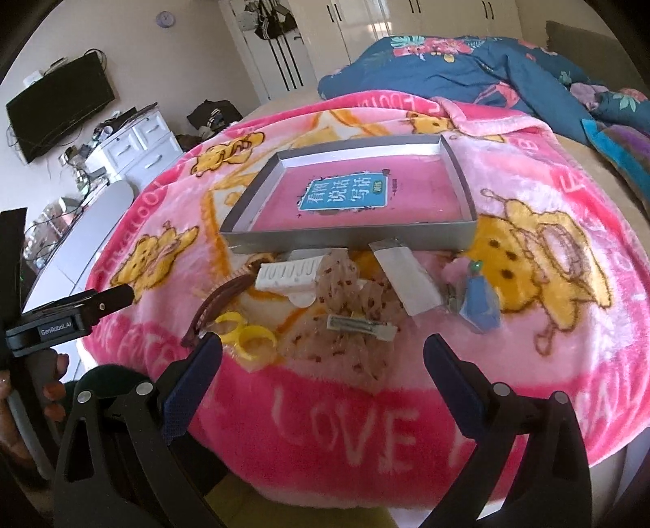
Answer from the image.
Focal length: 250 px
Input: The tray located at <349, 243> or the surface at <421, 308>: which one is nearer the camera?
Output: The surface at <421, 308> is closer to the camera.
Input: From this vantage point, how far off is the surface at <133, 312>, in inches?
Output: 12.3 in or so.
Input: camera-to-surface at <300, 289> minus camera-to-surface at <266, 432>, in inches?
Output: 2.3 in more distance.
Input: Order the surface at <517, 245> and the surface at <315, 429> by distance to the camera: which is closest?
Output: The closer one is the surface at <315, 429>.
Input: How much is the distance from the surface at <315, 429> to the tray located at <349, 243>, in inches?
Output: Close to 7.2 in.
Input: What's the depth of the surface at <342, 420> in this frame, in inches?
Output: I'd estimate 6.4 in.
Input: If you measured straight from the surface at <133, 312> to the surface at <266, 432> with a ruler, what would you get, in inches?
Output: Somewhere around 11.9 in.
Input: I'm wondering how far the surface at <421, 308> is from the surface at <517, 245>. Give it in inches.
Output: Straight line: 5.7 in.
